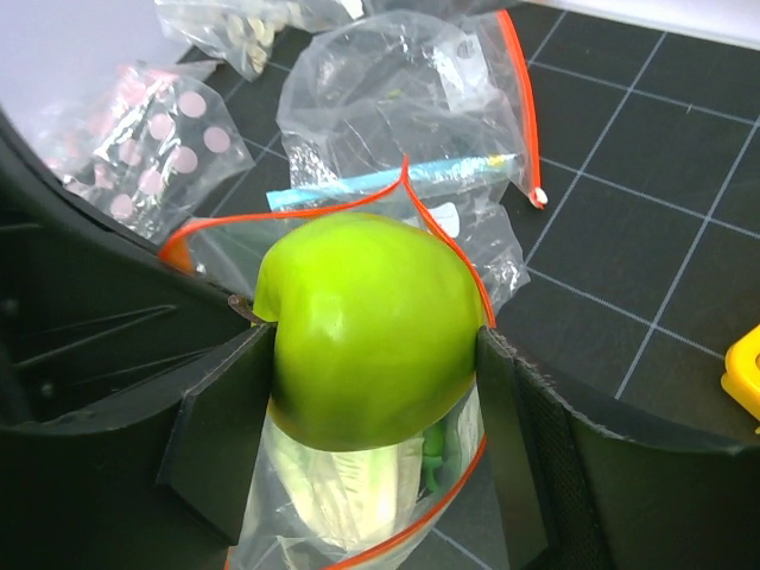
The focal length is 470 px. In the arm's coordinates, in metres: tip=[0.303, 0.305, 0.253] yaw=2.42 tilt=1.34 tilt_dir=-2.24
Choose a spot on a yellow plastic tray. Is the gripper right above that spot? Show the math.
Yellow plastic tray: at (740, 380)
Where the gripper would land: (373, 340)
Error right in the image ≈ 0.183 m
Error up in the image ≈ 0.022 m (measured parallel to the ground, though from here the point appears below the landing spot)
Image right, in the arm's axes = (cos(yaw), sin(yaw)) = (cos(2.42), sin(2.42)) = (-0.751, 0.661)
Image up, in the arm's axes = (-sin(yaw), cos(yaw)) = (-0.661, -0.751)
Move = error right × image right + error up × image up = 0.183 × (-0.751, 0.661) + 0.022 × (-0.661, -0.751) = (-0.152, 0.104) m
Target = tip + move = (0.303, 0.305) + (-0.152, 0.104) = (0.151, 0.409) m
Length of the move = √((-0.152)² + 0.104²) = 0.184 m
Lined up (within 0.02 m)? 0.184 ≥ 0.02, so no
